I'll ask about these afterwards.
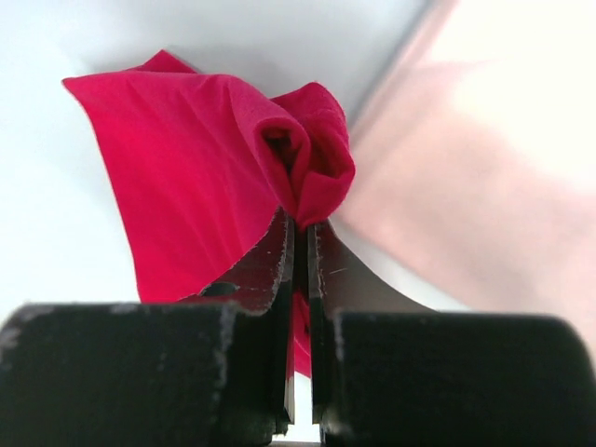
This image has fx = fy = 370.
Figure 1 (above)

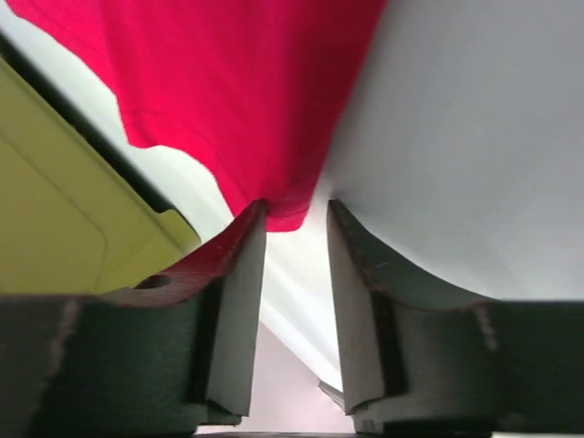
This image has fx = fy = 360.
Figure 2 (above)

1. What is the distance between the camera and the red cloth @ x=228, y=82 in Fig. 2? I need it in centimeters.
~14.1 centimeters
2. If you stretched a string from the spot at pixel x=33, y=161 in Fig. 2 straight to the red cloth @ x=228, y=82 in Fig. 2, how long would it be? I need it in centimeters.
~31.1 centimeters
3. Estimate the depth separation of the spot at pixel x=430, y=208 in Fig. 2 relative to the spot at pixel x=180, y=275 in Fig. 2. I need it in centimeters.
~3.5 centimeters
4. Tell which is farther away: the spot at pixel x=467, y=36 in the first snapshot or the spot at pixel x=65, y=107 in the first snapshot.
The spot at pixel x=65, y=107 in the first snapshot
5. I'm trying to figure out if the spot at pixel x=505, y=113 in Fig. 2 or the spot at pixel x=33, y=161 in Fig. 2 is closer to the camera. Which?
The spot at pixel x=505, y=113 in Fig. 2
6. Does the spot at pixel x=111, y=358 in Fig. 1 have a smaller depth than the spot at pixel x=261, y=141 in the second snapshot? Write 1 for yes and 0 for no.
1
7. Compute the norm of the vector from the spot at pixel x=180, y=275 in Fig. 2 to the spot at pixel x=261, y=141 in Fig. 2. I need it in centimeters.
~7.9 centimeters
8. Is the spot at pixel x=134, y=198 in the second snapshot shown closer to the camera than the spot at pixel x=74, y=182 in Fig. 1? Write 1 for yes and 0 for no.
0
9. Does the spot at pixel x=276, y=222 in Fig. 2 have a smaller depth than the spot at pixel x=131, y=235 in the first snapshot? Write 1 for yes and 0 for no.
1
